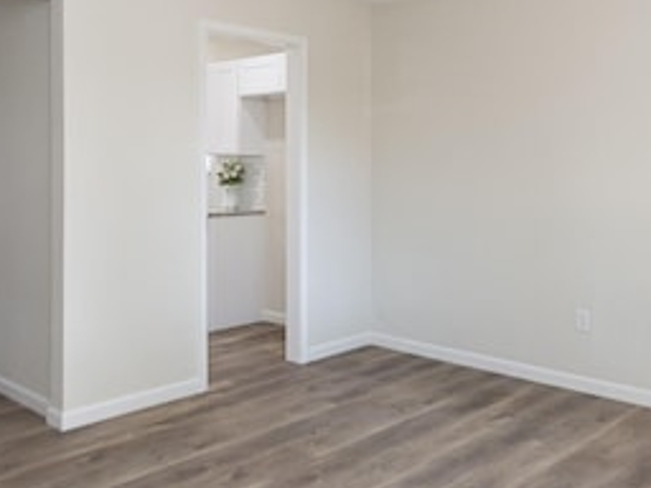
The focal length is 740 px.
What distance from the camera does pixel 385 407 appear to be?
14.2 feet

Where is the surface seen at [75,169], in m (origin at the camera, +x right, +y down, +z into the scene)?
(-1.31, -0.39, 3.71)

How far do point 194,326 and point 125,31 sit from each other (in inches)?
69.4

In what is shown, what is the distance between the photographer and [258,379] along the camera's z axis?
187 inches

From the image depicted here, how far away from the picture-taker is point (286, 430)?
3920 millimetres

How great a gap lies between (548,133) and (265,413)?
239 centimetres

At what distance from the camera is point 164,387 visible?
14.0 feet

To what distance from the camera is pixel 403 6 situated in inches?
207

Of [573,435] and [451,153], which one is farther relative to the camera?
[451,153]

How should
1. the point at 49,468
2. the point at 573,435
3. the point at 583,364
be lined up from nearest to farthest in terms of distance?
the point at 49,468 < the point at 573,435 < the point at 583,364

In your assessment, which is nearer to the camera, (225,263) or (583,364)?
(583,364)

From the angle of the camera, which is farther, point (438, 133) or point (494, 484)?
point (438, 133)

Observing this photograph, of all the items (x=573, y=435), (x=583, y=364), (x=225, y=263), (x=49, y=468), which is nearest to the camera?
(x=49, y=468)

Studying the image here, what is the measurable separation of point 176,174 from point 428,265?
2.00 meters

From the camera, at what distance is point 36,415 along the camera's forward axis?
3946 mm

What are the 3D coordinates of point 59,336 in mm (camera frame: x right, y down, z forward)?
(-1385, 477, 3782)

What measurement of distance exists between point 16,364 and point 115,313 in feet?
2.35

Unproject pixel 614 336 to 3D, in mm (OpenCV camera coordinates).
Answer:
(1622, 503, 4622)

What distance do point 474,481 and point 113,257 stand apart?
2062 mm

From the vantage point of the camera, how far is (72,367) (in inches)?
150

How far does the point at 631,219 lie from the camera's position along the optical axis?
4484mm

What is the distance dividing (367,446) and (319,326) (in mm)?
1582

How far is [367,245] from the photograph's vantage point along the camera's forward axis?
18.4ft
